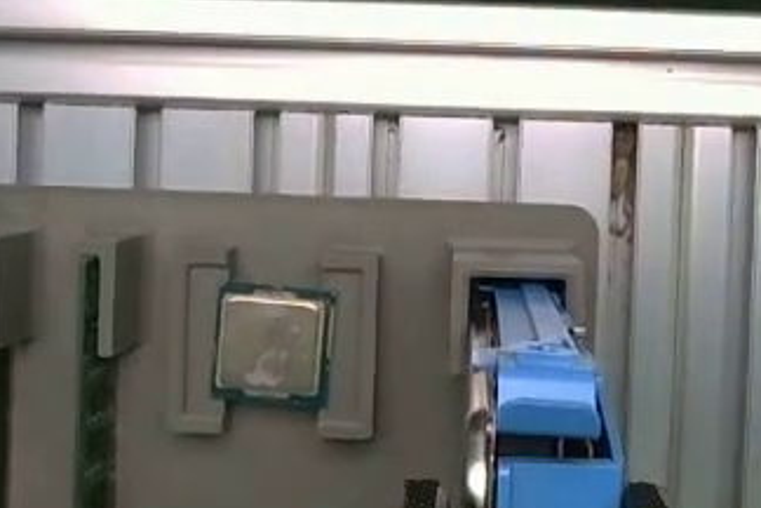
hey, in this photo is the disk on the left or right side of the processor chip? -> right
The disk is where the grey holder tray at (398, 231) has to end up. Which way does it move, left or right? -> right
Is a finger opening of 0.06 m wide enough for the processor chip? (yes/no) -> yes
